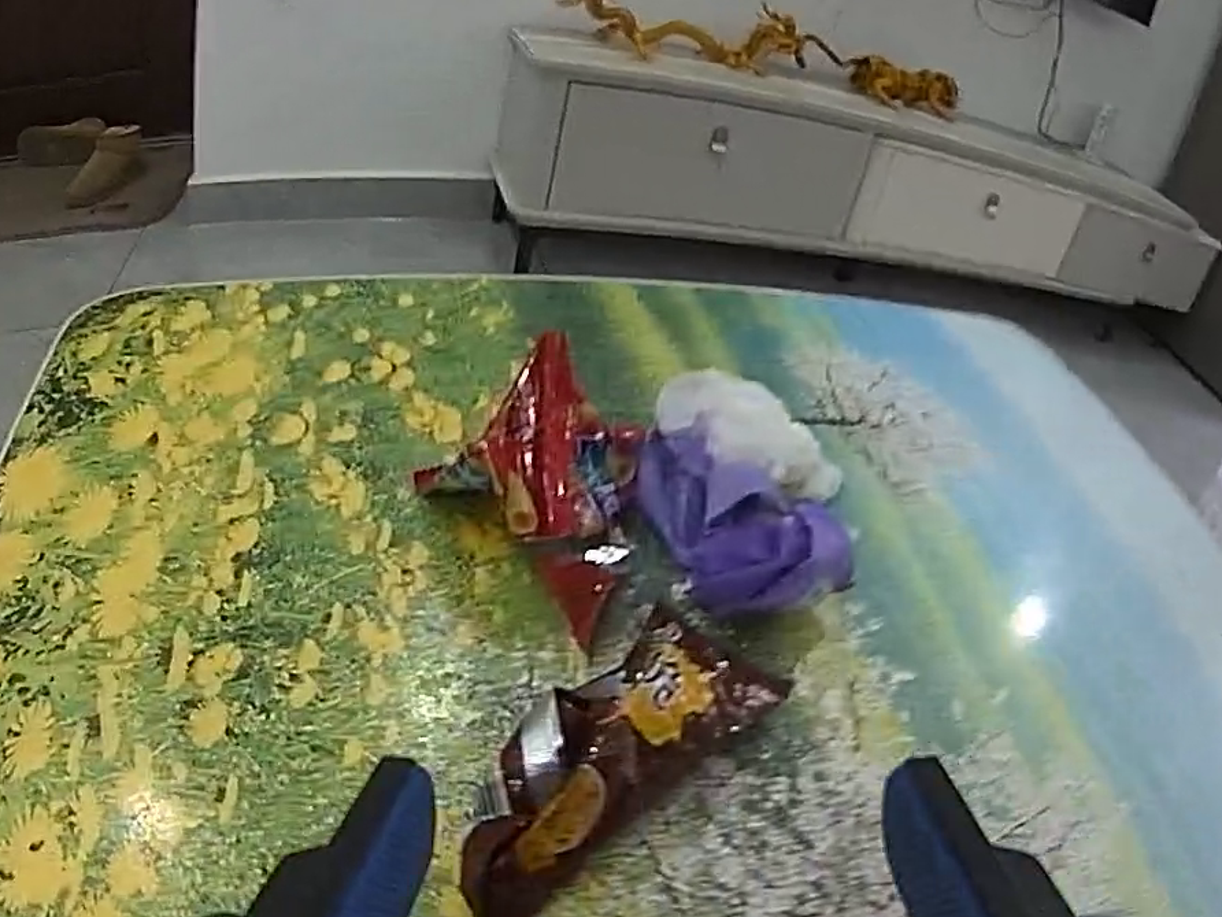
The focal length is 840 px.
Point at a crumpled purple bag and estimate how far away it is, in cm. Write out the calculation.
Position in the image: (743, 517)
Edge pixels: (694, 596), (770, 475)
Apparent span = sqrt((770 - 694)^2 + (596 - 475)^2) = 143 px
Physical span ≈ 4.4 cm
Distance = focal length * physical span / apparent span = 840 * 4.4 / 143 = 25.8 cm
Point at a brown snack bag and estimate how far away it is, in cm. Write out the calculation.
Position in the image: (619, 764)
Edge pixels: (544, 700), (641, 813)
Apparent span = sqrt((641 - 544)^2 + (813 - 700)^2) = 149 px
Physical span ≈ 3.8 cm
Distance = focal length * physical span / apparent span = 840 * 3.8 / 149 = 21.4 cm
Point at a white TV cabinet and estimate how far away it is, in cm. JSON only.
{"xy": [852, 174], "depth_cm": 143.2}
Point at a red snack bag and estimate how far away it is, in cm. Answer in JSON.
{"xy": [537, 462], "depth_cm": 24.8}
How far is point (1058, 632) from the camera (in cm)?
31.0
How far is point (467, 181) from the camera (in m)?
1.525
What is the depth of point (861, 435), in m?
0.382
